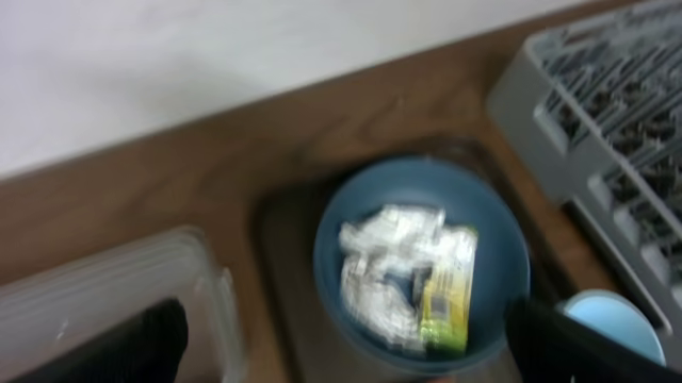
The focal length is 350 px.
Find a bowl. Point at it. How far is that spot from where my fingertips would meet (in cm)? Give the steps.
Where the fingertips would meet: pixel (340, 314), depth ≈ 9.5 cm
Bowl: pixel (422, 181), depth ≈ 37.3 cm
Ahead = object depth - fingertip depth = 37.3 - 9.5 = 27.8 cm
Right of the fingertips ≈ 8.5 cm
Down from the fingertips ≈ -4.5 cm
Distance = √(ahead² + right² + down²) = √(27.8² + 8.5² + (-4.5)²) = 29.4 cm
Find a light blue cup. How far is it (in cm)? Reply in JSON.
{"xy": [598, 307], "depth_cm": 28.0}
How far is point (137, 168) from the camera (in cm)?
40.5
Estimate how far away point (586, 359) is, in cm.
6.2
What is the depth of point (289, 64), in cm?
42.3
